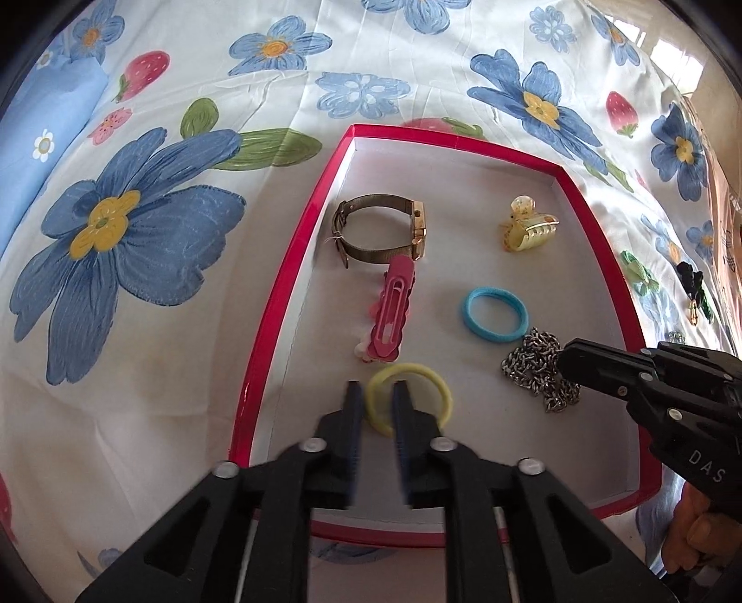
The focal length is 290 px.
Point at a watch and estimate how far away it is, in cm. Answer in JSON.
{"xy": [413, 208], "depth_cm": 16.3}
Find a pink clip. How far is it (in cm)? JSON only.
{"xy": [400, 275], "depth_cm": 14.8}
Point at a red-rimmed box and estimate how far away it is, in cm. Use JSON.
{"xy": [300, 367], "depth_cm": 13.2}
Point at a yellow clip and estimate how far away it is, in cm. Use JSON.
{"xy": [529, 229], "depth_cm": 16.3}
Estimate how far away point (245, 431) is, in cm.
9.7
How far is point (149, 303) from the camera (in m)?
0.13
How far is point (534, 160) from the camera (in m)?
0.21
